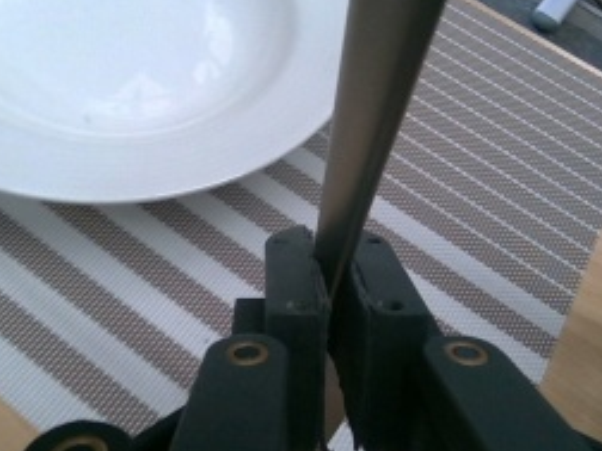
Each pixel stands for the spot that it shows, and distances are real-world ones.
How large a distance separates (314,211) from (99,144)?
0.089m

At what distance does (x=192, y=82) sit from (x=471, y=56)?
152 millimetres

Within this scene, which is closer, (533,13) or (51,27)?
(51,27)

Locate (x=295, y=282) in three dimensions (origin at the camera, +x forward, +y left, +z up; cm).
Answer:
(8.4, 0.1, -0.9)

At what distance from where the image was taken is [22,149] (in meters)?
0.174

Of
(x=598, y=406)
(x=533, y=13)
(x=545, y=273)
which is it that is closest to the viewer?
(x=598, y=406)

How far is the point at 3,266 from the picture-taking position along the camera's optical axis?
0.602ft

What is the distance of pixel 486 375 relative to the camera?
0.217ft

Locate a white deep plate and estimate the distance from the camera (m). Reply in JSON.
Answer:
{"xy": [70, 63], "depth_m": 0.225}

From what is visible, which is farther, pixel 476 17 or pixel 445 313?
pixel 476 17

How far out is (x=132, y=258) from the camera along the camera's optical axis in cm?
19.5

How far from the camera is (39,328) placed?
0.577ft

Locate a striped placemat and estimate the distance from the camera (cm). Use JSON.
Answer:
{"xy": [512, 170], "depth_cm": 25.2}

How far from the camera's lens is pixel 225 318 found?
190 millimetres

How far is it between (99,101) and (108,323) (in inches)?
3.80

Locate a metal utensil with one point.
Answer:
[373,108]

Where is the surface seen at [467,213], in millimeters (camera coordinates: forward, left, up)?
(235, -74, 5)

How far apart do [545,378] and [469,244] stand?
0.199 feet

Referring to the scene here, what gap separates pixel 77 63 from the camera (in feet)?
0.738

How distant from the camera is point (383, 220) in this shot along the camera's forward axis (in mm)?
225
